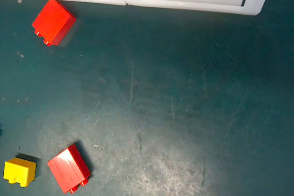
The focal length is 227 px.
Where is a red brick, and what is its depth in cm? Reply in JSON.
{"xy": [53, 22], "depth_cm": 25.0}
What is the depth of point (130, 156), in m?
0.251
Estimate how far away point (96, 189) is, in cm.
26.0
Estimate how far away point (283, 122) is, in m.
0.220
